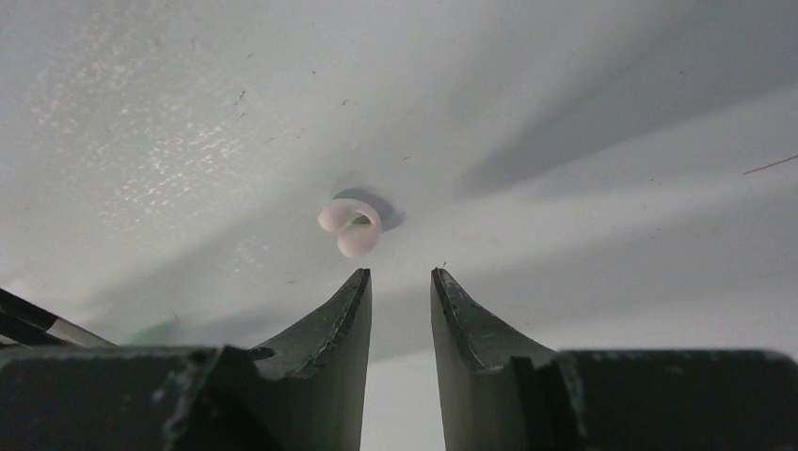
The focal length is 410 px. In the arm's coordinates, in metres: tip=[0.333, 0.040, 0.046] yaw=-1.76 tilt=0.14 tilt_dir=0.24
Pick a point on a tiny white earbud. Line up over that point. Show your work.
Tiny white earbud: at (342, 213)
Going straight down, the gripper lands at: (406, 213)
Gap right in the image ≈ -0.027 m
Gap up in the image ≈ 0.000 m
Image right, in the arm's axes = (cos(yaw), sin(yaw)) = (cos(-1.76), sin(-1.76)) = (-0.188, -0.982)
Image up, in the arm's axes = (-sin(yaw), cos(yaw)) = (0.982, -0.188)
Move = gap right · image right + gap up · image up = -0.027 · (-0.188, -0.982) + 0.000 · (0.982, -0.188) = (0.005, 0.027) m
New position = tip + move = (0.333, 0.040) + (0.005, 0.027) = (0.338, 0.067) m
Length of the move = √(0.005² + 0.027²) = 0.027 m
Lined up to begin with (within 0.02 m)? 0.027 ≥ 0.02, so no
